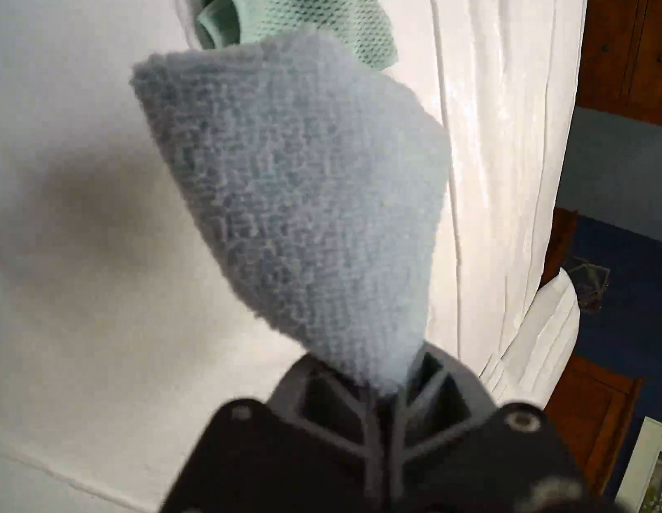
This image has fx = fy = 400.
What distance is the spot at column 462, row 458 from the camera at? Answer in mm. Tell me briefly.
Maybe 65 millimeters.
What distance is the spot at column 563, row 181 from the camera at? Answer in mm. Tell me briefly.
Estimated at 2376 millimeters.
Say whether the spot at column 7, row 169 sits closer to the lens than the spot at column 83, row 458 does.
Yes
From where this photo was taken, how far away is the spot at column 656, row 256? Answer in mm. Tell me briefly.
Roughly 2138 millimeters.
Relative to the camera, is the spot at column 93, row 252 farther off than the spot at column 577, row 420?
No
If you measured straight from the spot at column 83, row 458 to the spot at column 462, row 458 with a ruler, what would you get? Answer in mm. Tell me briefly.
Around 265 millimeters.
